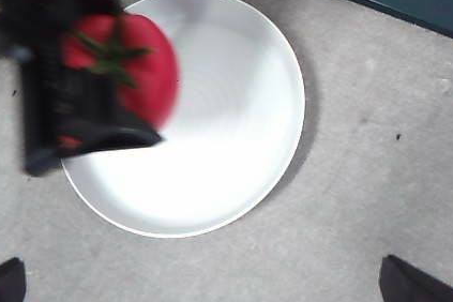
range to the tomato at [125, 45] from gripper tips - 139 millimeters
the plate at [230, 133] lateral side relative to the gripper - right
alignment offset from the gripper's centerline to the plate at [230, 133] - right 20 millimeters and down 38 millimeters
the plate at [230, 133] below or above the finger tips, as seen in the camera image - above
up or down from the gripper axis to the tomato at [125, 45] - up
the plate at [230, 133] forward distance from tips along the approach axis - 224 millimeters
